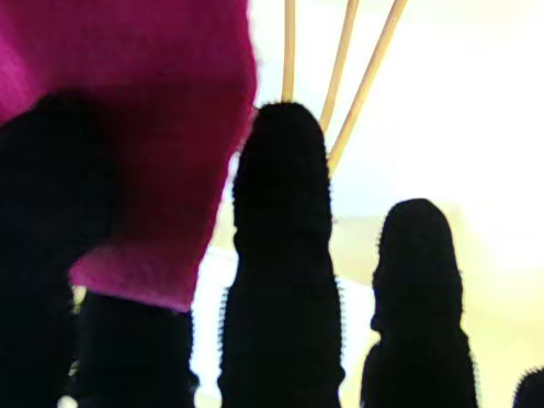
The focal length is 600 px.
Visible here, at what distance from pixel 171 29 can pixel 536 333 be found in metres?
0.61

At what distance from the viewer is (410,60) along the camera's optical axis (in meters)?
0.61

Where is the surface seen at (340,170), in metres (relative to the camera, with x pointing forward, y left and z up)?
(0.647, -0.073, 0.034)

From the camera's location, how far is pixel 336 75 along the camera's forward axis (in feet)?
2.07

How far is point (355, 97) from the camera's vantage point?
62.8cm

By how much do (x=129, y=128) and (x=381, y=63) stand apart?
21.31 inches

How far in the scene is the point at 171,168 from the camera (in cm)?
10.7

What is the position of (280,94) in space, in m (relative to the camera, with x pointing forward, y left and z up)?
(0.656, -0.008, 0.115)

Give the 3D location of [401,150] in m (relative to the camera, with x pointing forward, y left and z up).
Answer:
(0.622, -0.132, 0.053)

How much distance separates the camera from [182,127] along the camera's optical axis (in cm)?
10.6

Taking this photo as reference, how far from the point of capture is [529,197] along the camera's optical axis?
0.59 meters

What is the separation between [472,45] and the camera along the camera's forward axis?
58.5 cm

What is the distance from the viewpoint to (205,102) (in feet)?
0.34

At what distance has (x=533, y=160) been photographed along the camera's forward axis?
1.913 feet
